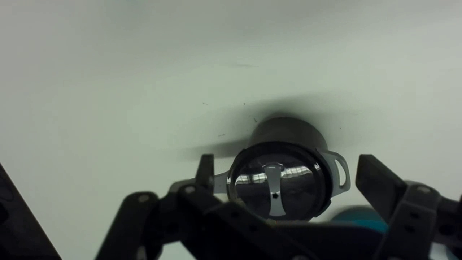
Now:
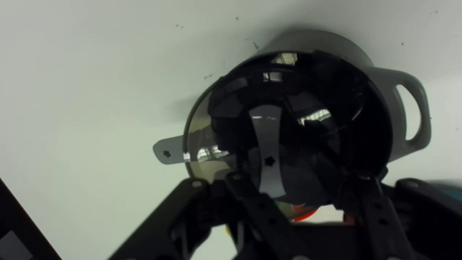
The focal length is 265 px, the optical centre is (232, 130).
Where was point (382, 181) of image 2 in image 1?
[328, 207]
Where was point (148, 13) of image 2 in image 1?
[184, 94]
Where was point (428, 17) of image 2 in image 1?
[352, 116]
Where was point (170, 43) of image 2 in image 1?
[197, 112]
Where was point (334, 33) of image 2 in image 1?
[302, 118]
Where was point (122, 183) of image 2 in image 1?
hidden
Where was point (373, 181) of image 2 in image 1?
on the gripper
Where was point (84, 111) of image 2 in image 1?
[120, 151]
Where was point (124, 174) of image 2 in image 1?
hidden
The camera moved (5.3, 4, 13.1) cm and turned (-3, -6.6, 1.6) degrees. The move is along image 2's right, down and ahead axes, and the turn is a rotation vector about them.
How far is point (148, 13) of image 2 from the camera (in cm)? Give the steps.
Match in image 1: (184, 94)
Lens distortion: small
With the camera's turn undone = (184, 94) rotated by (3, 6.6, -1.6) degrees = (214, 81)
Parallax in y = 81 − 13 = 68 px
Pixels from centre = 81 − 130 = -49 px
Depth = (focal length × move down − pixels from centre × move ahead) ÷ parallax = (265 × 4 − (-49) × 13.1) ÷ 68 = (1060 − (-641.9)) ÷ 68 = 1701.9 ÷ 68 = 25.0 cm
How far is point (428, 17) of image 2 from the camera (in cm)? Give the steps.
Match in image 1: (352, 116)
Lens distortion: small
With the camera's turn undone = (352, 116) rotated by (3, 6.6, -1.6) degrees = (391, 97)
Parallax in y = 97 − 17 = 80 px
Pixels from centre = 97 − 130 = -33 px
Depth = (focal length × move down − pixels from centre × move ahead) ÷ parallax = (265 × 4 − (-33) × 13.1) ÷ 80 = (1060 − (-432.3)) ÷ 80 = 1492.3 ÷ 80 = 18.7 cm
